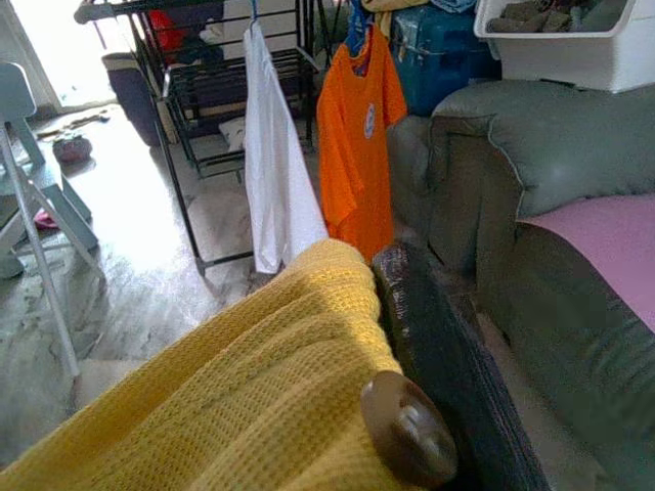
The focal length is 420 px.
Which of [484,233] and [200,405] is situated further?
[484,233]

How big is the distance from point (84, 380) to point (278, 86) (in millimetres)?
904

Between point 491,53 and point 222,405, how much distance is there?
117.6 cm

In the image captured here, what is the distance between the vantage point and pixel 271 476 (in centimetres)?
6.2

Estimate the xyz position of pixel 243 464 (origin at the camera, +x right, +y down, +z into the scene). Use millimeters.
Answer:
(-13, 34, 63)

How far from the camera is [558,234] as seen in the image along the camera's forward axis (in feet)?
2.236

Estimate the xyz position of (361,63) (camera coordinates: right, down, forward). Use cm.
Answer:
(6.7, -34.3, 79.3)

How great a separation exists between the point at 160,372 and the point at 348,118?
0.731 metres

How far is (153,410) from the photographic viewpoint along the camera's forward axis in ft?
0.254

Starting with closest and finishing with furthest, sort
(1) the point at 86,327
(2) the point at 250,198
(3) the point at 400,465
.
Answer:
(3) the point at 400,465 → (2) the point at 250,198 → (1) the point at 86,327

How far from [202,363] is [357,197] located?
2.300 ft

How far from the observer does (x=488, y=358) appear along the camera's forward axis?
70 mm

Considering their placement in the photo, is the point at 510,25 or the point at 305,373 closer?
the point at 305,373

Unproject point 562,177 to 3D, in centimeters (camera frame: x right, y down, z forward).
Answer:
(42.3, -11.6, 73.7)

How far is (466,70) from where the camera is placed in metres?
1.059

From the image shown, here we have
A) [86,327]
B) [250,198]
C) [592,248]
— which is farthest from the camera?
[86,327]

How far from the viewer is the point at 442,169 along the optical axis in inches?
41.97

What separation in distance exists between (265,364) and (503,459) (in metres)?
0.040

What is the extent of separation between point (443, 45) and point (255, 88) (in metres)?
0.536

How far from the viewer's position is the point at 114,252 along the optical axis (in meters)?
1.474

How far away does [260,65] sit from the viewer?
743mm

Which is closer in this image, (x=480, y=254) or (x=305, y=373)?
(x=305, y=373)

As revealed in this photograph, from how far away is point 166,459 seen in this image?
7.0 cm
